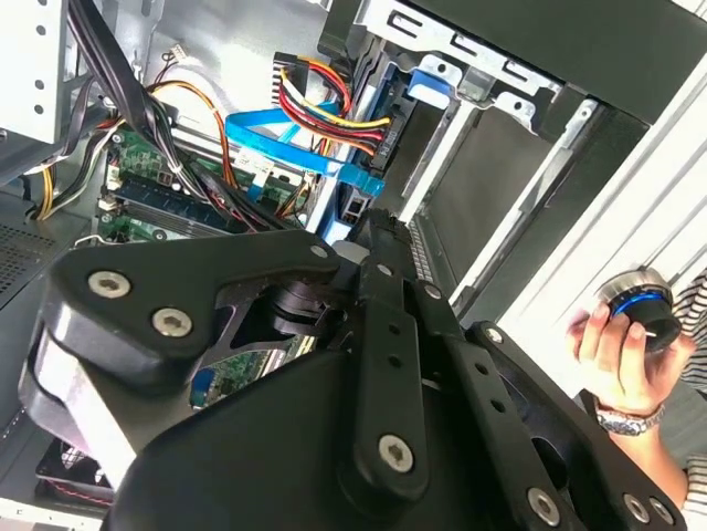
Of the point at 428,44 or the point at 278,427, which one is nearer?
the point at 278,427

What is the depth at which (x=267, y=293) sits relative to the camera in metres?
0.107

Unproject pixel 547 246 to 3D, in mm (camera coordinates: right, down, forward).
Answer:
(88, -8, 196)

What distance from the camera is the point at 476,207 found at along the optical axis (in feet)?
0.913

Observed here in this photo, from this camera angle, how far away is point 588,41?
15.3cm

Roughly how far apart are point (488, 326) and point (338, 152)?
4.49 inches

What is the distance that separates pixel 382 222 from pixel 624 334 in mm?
353

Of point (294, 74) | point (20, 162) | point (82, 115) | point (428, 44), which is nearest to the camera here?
point (428, 44)

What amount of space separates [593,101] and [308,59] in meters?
0.124

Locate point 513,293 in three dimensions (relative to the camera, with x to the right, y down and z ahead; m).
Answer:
(0.078, 0.015, 0.211)

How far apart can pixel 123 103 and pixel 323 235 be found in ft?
0.392

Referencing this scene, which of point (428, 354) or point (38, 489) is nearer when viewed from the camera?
point (428, 354)

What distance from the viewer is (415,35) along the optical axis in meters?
0.154

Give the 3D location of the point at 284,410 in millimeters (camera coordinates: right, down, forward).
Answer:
(-11, 24, 70)

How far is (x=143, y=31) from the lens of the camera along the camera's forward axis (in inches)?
9.73

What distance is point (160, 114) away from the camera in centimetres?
25.4

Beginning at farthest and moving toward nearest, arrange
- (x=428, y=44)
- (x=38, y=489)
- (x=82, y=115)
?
1. (x=38, y=489)
2. (x=82, y=115)
3. (x=428, y=44)

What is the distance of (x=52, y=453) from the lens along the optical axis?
0.334 meters

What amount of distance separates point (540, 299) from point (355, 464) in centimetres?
42.4

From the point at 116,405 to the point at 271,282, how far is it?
43 mm

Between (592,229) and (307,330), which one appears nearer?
(307,330)

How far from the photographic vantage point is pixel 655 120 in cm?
16.7

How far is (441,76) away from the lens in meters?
0.171
